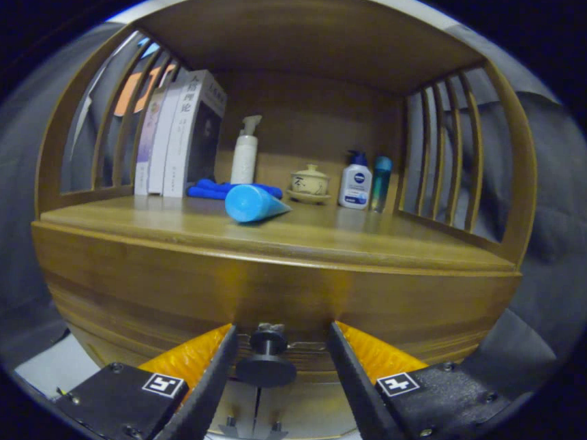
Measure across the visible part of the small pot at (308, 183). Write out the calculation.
Physical span ~ 6.6 cm
Opposite edges: (291, 176), (328, 181)
Apparent span = sqrt((328 - 291)**2 + (181 - 176)**2) = 37 px
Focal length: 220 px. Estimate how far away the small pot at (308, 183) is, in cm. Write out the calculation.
Depth = focal length * physical span / apparent span = 220 * 6.6 / 37 = 39.2 cm
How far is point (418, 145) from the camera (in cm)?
36.1
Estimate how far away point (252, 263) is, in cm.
12.0
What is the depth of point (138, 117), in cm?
24.8
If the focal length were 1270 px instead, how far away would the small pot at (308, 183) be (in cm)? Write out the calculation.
Depth = focal length * physical span / apparent span = 1270 * 6.6 / 37 = 226.5 cm
